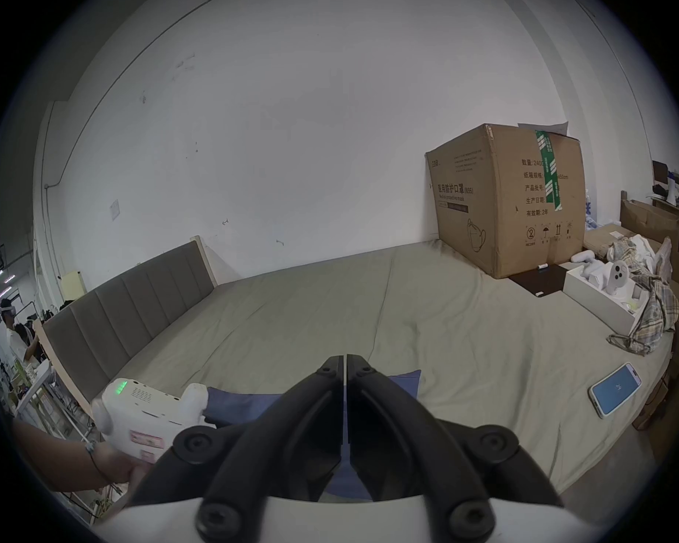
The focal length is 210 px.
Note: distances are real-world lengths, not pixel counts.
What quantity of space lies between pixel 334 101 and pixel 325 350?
1209 millimetres

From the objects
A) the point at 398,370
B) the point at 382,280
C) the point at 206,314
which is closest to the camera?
the point at 398,370

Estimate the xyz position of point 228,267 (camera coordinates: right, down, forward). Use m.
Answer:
(-0.759, -0.029, 1.310)

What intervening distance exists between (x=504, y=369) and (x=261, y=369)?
1.736 ft

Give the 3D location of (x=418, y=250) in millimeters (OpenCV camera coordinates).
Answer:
(401, -108, 1013)

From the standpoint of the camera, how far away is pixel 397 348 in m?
0.43

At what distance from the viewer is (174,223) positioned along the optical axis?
3.991 ft

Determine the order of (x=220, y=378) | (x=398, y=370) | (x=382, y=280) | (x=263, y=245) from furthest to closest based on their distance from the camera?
(x=263, y=245)
(x=382, y=280)
(x=220, y=378)
(x=398, y=370)

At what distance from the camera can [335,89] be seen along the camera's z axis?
87.8 centimetres

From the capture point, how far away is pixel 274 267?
1.28m

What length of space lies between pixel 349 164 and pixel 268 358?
1.00 metres

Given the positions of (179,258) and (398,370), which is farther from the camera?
(179,258)

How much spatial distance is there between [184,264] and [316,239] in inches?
33.29

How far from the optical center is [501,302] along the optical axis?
17.81 inches

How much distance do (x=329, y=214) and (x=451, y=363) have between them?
98.6cm

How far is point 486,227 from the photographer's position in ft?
1.94

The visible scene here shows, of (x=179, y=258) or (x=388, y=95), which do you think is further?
(x=179, y=258)

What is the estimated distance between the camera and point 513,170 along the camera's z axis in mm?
440

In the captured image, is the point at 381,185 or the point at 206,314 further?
the point at 381,185

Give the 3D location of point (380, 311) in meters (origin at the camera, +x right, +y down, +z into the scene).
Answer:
(0.118, 0.114, 0.584)

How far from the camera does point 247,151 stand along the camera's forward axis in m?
1.03

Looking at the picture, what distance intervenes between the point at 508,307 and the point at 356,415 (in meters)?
0.56

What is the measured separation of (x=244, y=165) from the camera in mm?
1065
